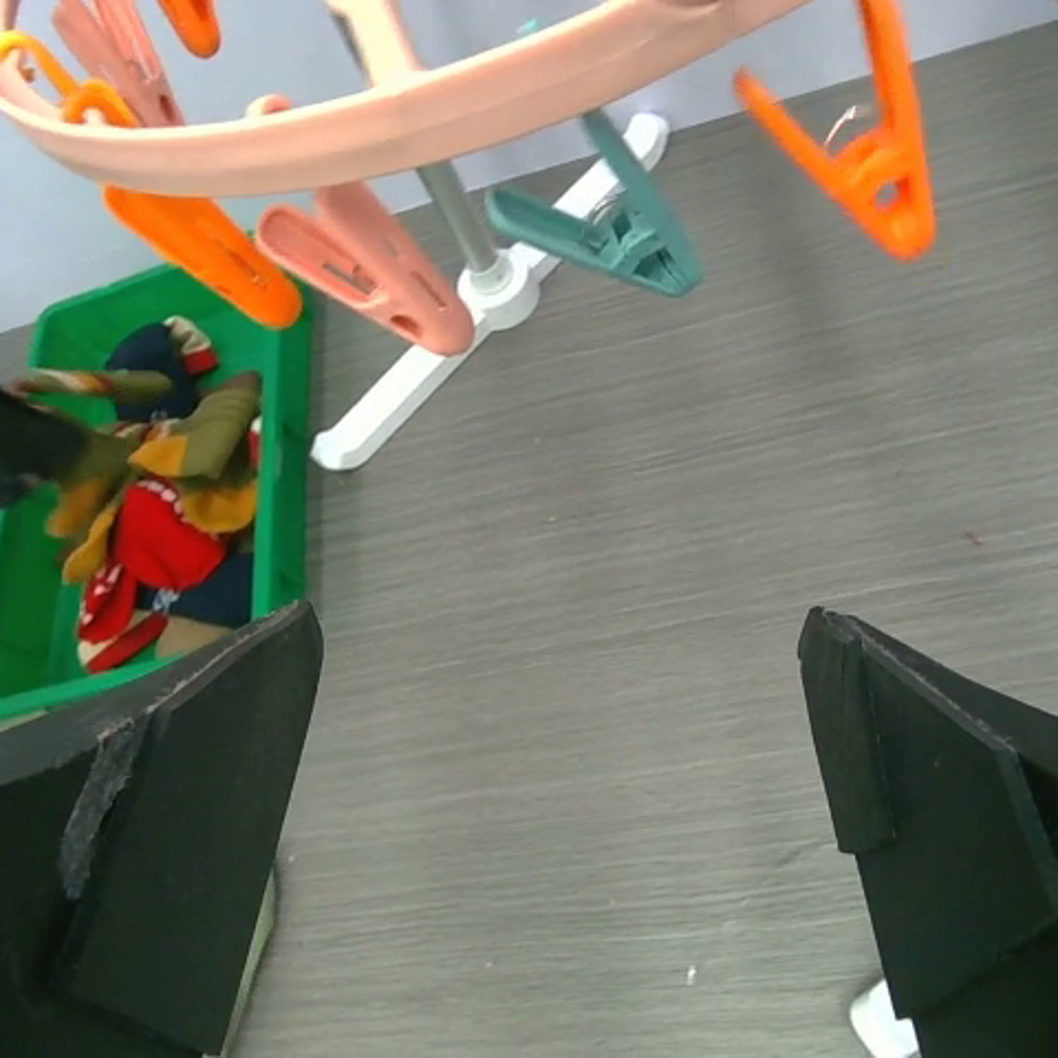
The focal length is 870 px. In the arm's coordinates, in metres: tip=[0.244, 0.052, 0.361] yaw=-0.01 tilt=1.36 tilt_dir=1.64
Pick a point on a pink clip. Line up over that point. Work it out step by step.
Pink clip: pixel (111, 42)
Spot straight below the gripper: (777, 857)
Offset right in the image ≈ -0.152 m
Offset up in the image ≈ 0.210 m
Image right, in the arm's axes = (cos(yaw), sin(yaw)) = (cos(-0.01), sin(-0.01)) = (1.000, -0.010)
Image up, in the arm's axes = (-sin(yaw), cos(yaw)) = (0.010, 1.000)
Move = offset right × image right + offset up × image up = -0.152 × (1.000, -0.010) + 0.210 × (0.010, 1.000) = (-0.150, 0.212) m
Target = tip + move = (0.244, 0.052) + (-0.150, 0.212) = (0.094, 0.264) m
Length of the move = √((-0.150)² + 0.212²) = 0.260 m
Already lined up (within 0.02 m)? 0.260 ≥ 0.02, so no
